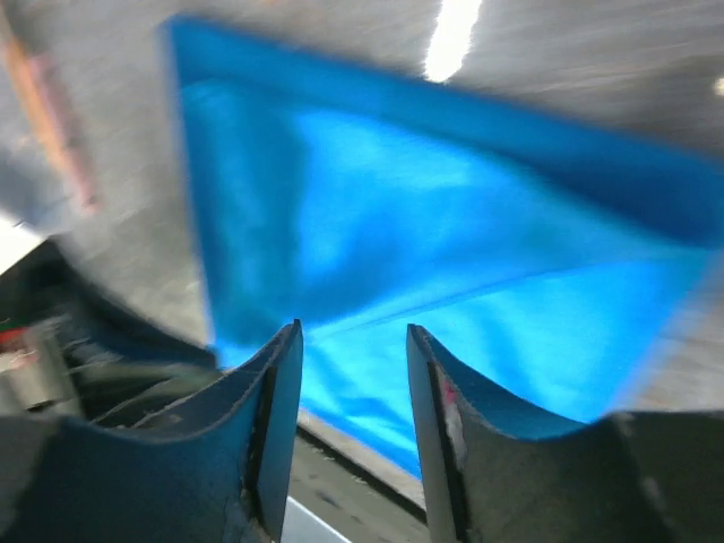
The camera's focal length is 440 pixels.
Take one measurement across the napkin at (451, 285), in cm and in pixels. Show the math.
Actual span ≈ 24.3 cm
Edges: (195, 217), (657, 341)
Apparent span = √((657 − 195)² + (341 − 217)²) = 478 px
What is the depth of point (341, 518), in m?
0.415
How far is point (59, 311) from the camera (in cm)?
18.0
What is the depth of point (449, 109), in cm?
16.5
